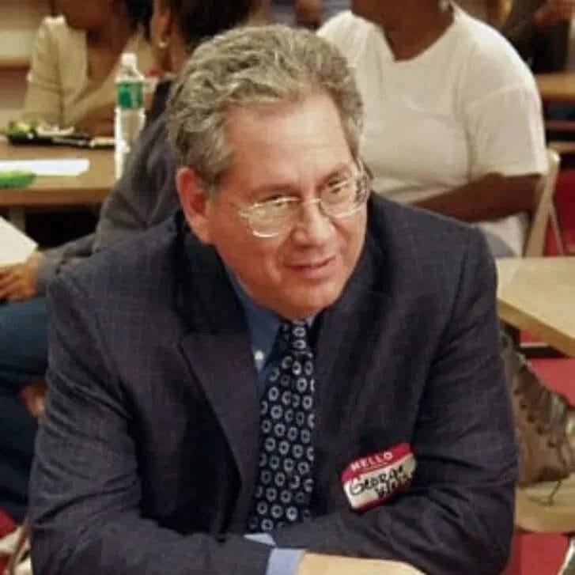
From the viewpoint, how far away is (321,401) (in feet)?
10.4

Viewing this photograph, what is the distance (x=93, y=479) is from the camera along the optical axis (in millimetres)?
3045

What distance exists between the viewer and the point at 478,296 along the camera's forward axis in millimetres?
3236

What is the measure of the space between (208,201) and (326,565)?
433mm

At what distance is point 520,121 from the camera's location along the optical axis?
561cm

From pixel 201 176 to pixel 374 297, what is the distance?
39 centimetres

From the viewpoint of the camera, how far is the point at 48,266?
233 inches

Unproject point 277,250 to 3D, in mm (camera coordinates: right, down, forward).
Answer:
(-11, -41, 2854)

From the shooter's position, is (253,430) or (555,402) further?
(555,402)

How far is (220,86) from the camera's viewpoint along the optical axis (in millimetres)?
2801

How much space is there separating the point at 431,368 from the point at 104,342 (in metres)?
0.42

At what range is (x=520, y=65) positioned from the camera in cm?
566

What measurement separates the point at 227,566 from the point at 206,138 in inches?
19.0

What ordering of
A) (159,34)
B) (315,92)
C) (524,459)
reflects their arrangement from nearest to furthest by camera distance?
(315,92) → (524,459) → (159,34)

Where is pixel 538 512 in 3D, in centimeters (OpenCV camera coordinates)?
(41, 37, 426)

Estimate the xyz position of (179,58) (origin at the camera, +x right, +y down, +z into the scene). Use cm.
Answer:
(-21, -45, 509)

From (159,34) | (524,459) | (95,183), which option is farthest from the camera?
(95,183)

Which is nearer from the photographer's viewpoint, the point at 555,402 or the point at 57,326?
the point at 57,326

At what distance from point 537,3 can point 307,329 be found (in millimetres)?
8223

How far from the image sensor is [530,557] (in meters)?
6.07

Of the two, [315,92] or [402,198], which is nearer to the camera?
[315,92]

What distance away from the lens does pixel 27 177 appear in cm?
626

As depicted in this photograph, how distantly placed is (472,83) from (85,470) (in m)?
2.78
